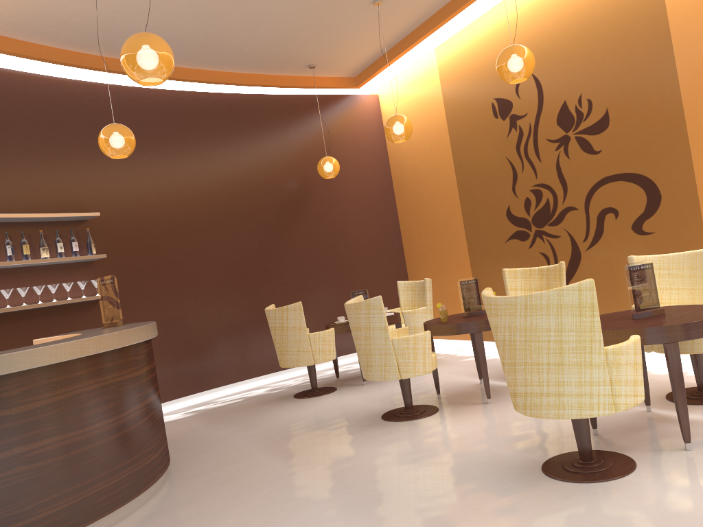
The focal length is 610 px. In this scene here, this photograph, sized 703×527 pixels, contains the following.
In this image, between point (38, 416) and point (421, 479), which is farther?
point (421, 479)

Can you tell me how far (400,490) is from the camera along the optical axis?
3.34 m

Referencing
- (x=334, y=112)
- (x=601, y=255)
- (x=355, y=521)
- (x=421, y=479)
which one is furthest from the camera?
(x=334, y=112)

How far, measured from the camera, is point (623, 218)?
221 inches

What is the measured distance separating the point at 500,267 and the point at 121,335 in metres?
4.75

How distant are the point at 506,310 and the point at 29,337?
485 centimetres

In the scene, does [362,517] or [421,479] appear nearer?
[362,517]

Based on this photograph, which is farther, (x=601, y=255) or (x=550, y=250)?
(x=550, y=250)

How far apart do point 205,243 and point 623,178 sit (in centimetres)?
476

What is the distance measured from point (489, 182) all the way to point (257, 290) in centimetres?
321

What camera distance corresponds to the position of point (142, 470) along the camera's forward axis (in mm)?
3792

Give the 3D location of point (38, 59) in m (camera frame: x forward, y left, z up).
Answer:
(6.14, 3.16, 2.06)

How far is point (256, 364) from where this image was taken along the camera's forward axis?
7.78 metres

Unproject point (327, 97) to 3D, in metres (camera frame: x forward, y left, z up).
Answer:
(8.73, 0.34, 2.39)

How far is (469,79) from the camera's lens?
7261 mm

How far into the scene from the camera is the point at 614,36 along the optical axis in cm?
545

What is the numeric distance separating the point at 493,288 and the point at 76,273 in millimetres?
4725

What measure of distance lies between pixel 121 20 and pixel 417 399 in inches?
181

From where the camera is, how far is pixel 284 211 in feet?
27.0

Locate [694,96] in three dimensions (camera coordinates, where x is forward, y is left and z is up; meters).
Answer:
(4.88, -2.75, 1.34)

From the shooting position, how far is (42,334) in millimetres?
6027

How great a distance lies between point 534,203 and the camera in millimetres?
6596

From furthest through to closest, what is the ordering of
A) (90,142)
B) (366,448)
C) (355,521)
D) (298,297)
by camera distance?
(298,297) > (90,142) > (366,448) > (355,521)
